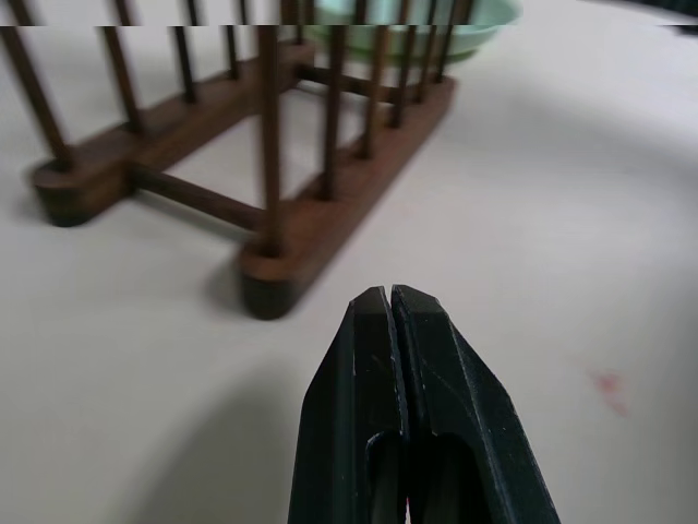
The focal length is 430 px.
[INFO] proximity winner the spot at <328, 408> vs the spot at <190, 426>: The spot at <328, 408>
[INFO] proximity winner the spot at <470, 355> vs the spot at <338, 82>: The spot at <470, 355>
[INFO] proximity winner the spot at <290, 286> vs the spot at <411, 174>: The spot at <290, 286>
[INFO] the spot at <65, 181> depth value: 17 cm
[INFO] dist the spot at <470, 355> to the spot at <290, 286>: 8 cm
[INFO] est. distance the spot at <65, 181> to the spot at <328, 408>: 16 cm
